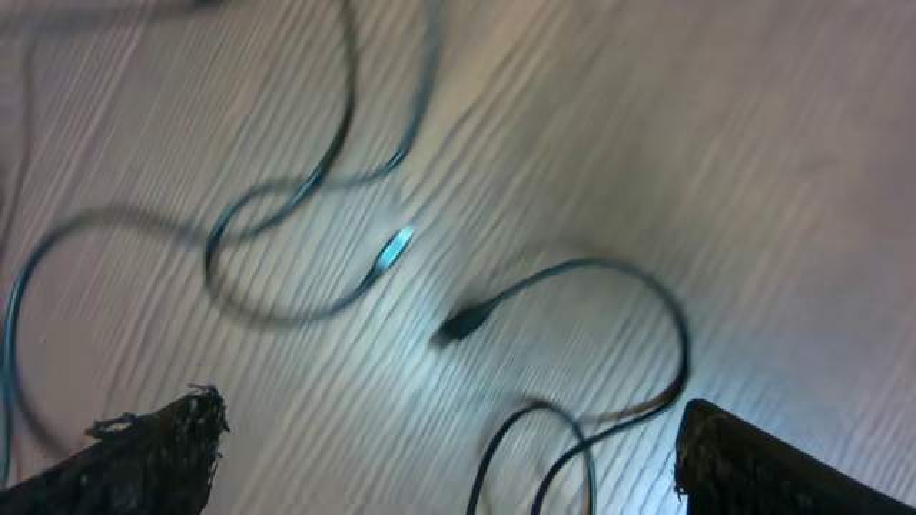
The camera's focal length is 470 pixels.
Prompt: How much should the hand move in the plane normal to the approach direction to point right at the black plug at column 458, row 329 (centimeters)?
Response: right 0.2 / down 9.5

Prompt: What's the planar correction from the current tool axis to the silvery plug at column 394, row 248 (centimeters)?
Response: left 4.0 / down 4.8

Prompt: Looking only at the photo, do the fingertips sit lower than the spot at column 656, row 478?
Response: nope

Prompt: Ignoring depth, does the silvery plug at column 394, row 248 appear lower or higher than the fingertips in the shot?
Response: higher

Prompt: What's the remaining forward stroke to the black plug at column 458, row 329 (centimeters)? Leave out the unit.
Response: 17.9

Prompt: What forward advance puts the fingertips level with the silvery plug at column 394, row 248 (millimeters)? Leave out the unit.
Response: 201

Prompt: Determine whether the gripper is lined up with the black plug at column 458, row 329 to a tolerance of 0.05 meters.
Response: nope

